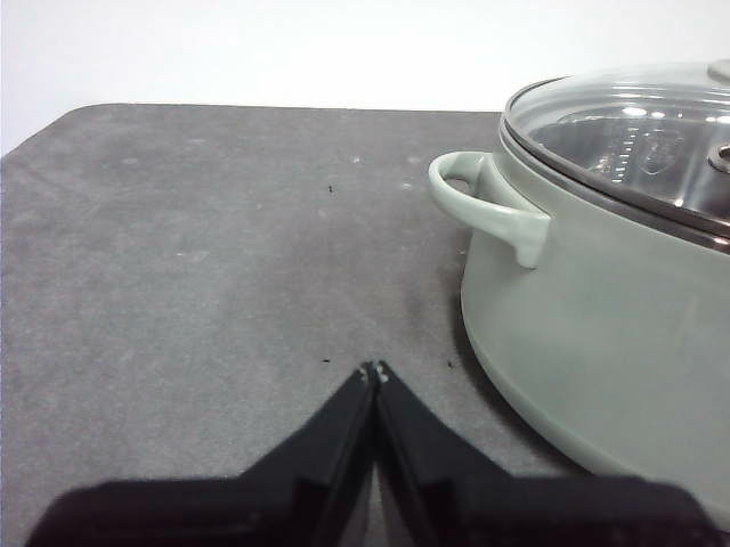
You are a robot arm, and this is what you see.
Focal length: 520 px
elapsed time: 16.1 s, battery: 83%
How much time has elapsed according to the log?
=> 16.1 seconds
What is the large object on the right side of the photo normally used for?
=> Cooking food
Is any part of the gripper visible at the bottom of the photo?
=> Yes, the dark gripper fingers are visible at the bottom.
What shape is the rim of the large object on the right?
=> The rim is curved, as if round or oval.
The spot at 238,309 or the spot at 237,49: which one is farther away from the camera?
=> Looks like the spot at 237,49.
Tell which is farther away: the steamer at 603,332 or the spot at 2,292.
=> Probably the spot at 2,292.
